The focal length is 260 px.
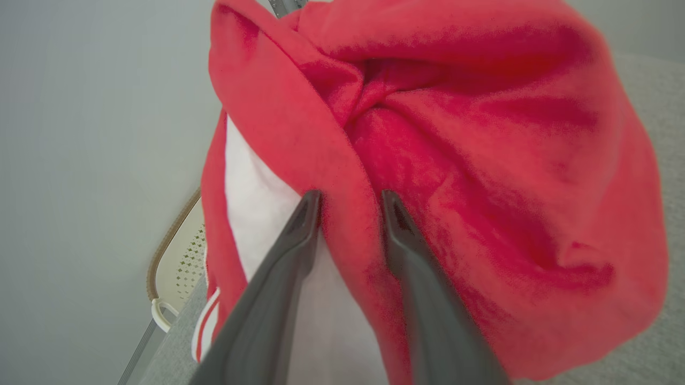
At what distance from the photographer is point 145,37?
355mm

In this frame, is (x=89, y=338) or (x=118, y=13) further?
(x=89, y=338)

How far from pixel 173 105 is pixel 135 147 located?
88 millimetres

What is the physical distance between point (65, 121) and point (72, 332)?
1.007 ft

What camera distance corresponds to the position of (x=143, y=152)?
39.3cm

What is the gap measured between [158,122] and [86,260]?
0.739ft

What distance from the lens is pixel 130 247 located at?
0.41 metres

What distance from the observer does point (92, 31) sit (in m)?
0.30

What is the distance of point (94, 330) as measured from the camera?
0.39 m

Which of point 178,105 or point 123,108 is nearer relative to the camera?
point 123,108

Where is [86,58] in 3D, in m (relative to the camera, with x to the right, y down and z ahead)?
(-0.313, -0.156, 0.306)

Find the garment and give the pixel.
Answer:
(481, 161)

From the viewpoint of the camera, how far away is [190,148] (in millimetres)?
460

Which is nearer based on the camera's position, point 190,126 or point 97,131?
point 97,131

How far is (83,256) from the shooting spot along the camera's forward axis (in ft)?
1.16

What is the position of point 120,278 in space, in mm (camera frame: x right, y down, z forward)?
(-354, 151, 407)

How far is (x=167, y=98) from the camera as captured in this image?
1.324 ft

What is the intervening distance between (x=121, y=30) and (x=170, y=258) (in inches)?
14.30
